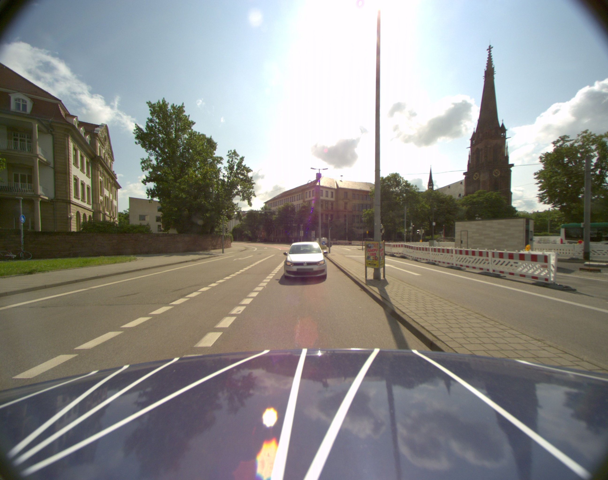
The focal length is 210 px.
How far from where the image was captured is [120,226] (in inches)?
847

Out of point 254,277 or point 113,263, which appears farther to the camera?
point 113,263

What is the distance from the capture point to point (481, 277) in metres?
9.29

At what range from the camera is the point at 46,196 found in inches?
959

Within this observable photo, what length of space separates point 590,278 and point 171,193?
41491mm

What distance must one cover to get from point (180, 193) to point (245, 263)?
808 inches

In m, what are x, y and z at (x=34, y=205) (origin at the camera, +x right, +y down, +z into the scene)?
(-31.22, -4.22, 24.60)

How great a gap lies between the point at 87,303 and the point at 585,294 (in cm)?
1481

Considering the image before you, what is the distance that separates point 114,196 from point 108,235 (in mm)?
44684

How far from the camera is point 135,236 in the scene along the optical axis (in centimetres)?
2173

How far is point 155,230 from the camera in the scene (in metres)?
73.5

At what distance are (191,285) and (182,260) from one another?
10233 mm

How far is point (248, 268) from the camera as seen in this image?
12.7 m

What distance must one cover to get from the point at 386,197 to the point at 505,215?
45.3 m

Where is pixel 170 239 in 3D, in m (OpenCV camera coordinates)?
(-15.74, -0.31, 24.96)

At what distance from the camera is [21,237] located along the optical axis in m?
16.2

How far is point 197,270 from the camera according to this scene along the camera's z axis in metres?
12.5

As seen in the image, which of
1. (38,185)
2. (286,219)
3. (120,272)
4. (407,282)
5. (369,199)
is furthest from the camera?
(369,199)

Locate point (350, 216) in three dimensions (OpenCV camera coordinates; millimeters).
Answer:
(16271, -9260, 77436)

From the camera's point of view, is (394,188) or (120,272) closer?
(120,272)

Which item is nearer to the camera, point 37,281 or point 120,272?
point 37,281

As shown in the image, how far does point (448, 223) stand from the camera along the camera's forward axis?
2295 inches

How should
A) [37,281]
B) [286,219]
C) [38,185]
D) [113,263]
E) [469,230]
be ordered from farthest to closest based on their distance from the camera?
1. [286,219]
2. [38,185]
3. [469,230]
4. [113,263]
5. [37,281]
